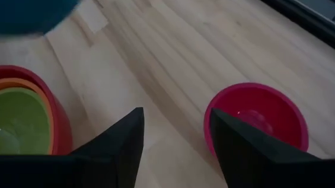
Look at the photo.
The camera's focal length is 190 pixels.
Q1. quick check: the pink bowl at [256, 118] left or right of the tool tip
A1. right

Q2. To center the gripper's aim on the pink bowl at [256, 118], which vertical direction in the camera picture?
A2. down

